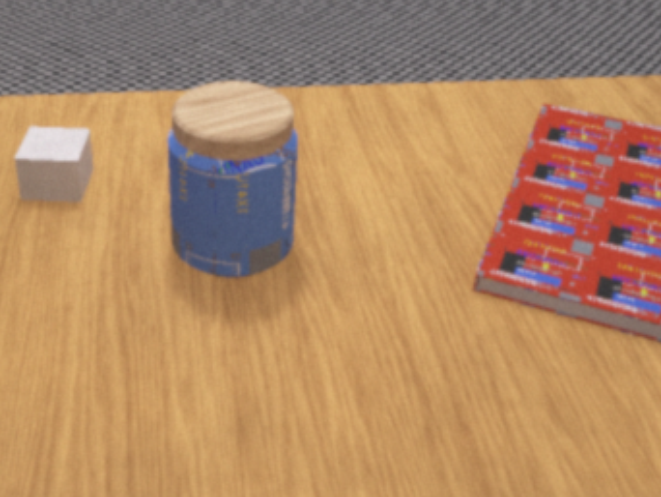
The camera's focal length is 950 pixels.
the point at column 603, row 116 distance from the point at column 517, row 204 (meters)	0.149
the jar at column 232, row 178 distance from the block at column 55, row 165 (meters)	0.152
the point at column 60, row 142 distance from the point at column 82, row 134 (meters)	0.016
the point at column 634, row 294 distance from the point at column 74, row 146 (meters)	0.359
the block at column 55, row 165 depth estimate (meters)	0.607
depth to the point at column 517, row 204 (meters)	0.632
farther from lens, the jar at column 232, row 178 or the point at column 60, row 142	point at column 60, row 142
